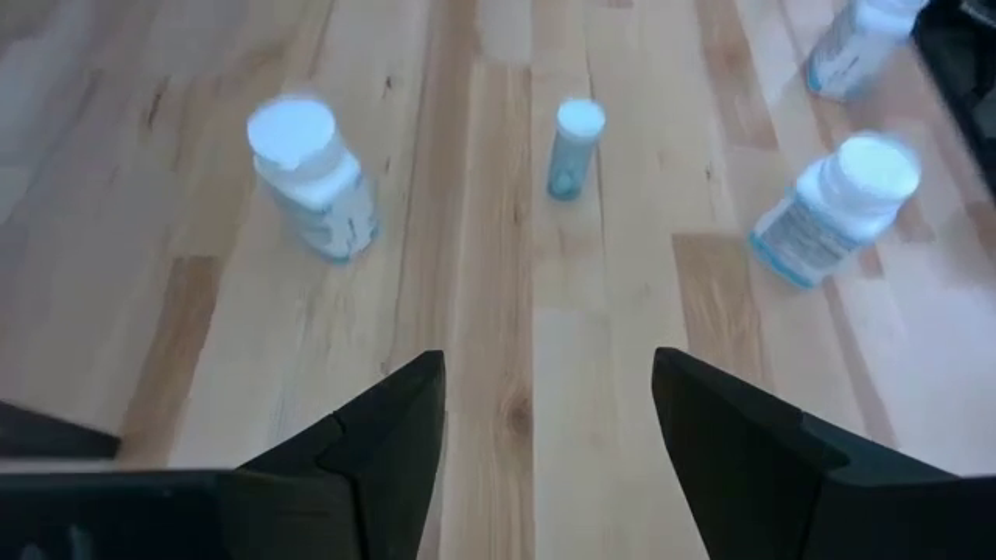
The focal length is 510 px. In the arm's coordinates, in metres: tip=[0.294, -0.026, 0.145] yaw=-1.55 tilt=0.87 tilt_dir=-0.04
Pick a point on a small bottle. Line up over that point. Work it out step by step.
Small bottle: at (305, 162)
Spot straight below the gripper: (503, 481)
Offset right in the picture: about -0.094 m
Offset up in the picture: about 0.120 m
Picture right, in the arm's axes = (cos(yaw), sin(yaw)) = (cos(-1.55), sin(-1.55)) = (0.021, -1.000)
Picture up, in the arm's axes = (-sin(yaw), cos(yaw)) = (1.000, 0.021)
Move = offset right * picture right + offset up * picture up = -0.094 * (0.021, -1.000) + 0.120 * (1.000, 0.021) = (0.118, 0.097) m
Goal = tip + move = (0.294, -0.026) + (0.118, 0.097) = (0.412, 0.071) m
Length of the move = sqrt(0.118^2 + 0.097^2) = 0.153 m
Lined up to begin with (within 0.02 m)? 0.153 >= 0.02, so no
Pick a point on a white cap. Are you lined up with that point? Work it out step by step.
White cap: at (579, 114)
Spot straight below the gripper: (503, 481)
Offset right in the picture: about 0.037 m
Offset up in the picture: about 0.177 m
Picture right, in the arm's axes = (cos(yaw), sin(yaw)) = (cos(-1.55), sin(-1.55)) = (0.021, -1.000)
Picture up, in the arm's axes = (-sin(yaw), cos(yaw)) = (1.000, 0.021)
Move = offset right * picture right + offset up * picture up = 0.037 * (0.021, -1.000) + 0.177 * (1.000, 0.021) = (0.178, -0.033) m
Goal = tip + move = (0.294, -0.026) + (0.178, -0.033) = (0.472, -0.059) m
Length of the move = sqrt(0.178^2 + (-0.033)^2) = 0.181 m
Lined up (within 0.02 m)? 0.181 >= 0.02, so no
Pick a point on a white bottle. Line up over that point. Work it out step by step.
White bottle: at (834, 212)
Spot straight below the gripper: (503, 481)
Offset right in the picture: about 0.163 m
Offset up in the picture: about 0.120 m
Picture right, in the arm's axes = (cos(yaw), sin(yaw)) = (cos(-1.55), sin(-1.55)) = (0.021, -1.000)
Picture up, in the arm's axes = (-sin(yaw), cos(yaw)) = (1.000, 0.021)
Move = offset right * picture right + offset up * picture up = 0.163 * (0.021, -1.000) + 0.120 * (1.000, 0.021) = (0.123, -0.160) m
Goal = tip + move = (0.294, -0.026) + (0.123, -0.160) = (0.417, -0.186) m
Length of the move = sqrt(0.123^2 + (-0.160)^2) = 0.202 m
Lined up to begin with (within 0.02 m)? 0.202 >= 0.02, so no
